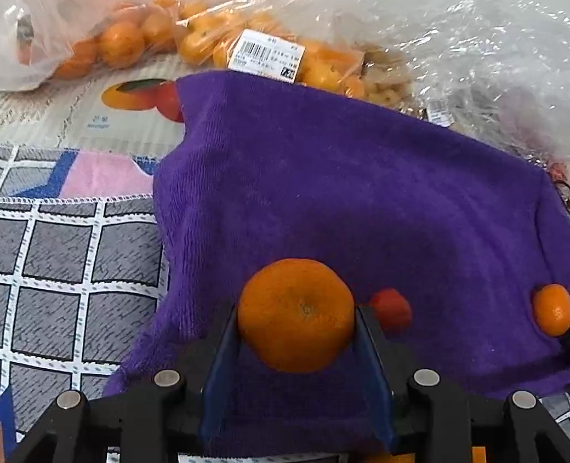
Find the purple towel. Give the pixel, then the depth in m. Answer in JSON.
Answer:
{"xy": [356, 205], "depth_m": 0.214}

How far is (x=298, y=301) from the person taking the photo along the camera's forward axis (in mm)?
104

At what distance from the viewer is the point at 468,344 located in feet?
0.60

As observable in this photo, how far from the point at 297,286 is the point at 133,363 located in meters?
0.06

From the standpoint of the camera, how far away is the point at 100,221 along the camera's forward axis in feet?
0.53

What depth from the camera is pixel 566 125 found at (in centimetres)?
23.0

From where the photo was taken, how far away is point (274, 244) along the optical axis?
180mm

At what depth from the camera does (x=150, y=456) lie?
0.164 feet

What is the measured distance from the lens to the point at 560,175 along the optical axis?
1.033ft

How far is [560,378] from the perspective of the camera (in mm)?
150

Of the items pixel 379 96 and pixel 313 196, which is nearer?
pixel 313 196

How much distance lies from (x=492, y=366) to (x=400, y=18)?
28.5cm

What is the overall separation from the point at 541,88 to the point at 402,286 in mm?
228

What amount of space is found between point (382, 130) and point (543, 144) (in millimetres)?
197

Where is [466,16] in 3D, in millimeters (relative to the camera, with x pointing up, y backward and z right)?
(190, -221, 158)

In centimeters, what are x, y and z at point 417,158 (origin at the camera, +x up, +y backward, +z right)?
(5.8, -25.0, 10.6)

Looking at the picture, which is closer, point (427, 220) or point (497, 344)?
point (497, 344)

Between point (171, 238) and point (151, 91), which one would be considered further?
point (151, 91)
